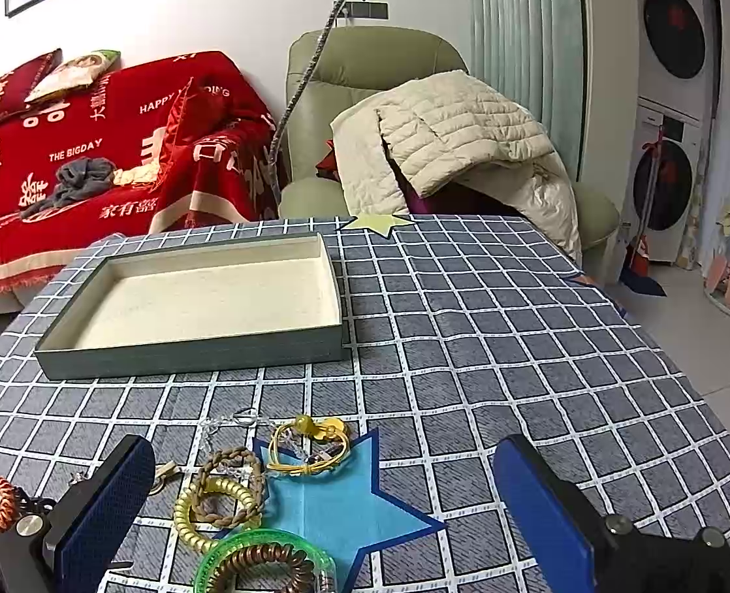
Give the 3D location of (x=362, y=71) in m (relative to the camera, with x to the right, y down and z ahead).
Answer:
(0.009, -0.832, 1.321)

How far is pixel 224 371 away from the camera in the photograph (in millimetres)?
319

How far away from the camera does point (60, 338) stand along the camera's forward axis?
0.320 m

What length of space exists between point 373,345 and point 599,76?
4.577 feet

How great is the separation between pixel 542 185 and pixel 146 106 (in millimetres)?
1578

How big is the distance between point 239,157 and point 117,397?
3.018 feet

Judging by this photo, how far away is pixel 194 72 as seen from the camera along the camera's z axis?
143.8 cm

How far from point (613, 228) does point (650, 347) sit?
0.823 m

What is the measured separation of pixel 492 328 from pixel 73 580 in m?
0.375

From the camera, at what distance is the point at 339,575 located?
17.6 cm

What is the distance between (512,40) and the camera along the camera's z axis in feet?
4.237

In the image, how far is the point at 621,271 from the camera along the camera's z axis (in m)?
1.657

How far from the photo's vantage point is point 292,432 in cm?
26.4

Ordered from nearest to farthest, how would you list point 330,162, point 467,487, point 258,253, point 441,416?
point 467,487 < point 441,416 < point 258,253 < point 330,162

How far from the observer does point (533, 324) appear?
38.1cm

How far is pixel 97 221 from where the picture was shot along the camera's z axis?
3.463 feet

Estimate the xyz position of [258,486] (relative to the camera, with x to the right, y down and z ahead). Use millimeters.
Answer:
(-61, 111, 210)

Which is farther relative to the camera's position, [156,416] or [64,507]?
[156,416]

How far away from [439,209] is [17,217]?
1.576 m

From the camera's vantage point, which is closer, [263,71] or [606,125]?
[606,125]

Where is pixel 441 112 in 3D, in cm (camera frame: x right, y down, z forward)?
(17.3, -40.2, 80.5)

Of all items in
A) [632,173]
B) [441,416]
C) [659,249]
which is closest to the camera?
[441,416]
